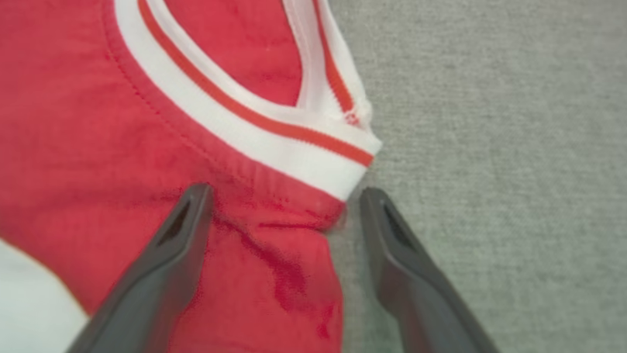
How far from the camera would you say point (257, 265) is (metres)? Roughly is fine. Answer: The camera is 0.09 metres from point (257, 265).
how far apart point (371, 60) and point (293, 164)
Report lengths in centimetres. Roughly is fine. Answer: ~5 centimetres
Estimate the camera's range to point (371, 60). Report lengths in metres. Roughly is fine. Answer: Maybe 0.13 metres.
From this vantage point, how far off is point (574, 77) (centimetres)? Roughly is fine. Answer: 14 centimetres, roughly.
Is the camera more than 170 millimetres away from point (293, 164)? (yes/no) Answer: no
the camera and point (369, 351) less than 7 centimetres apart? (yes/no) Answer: no
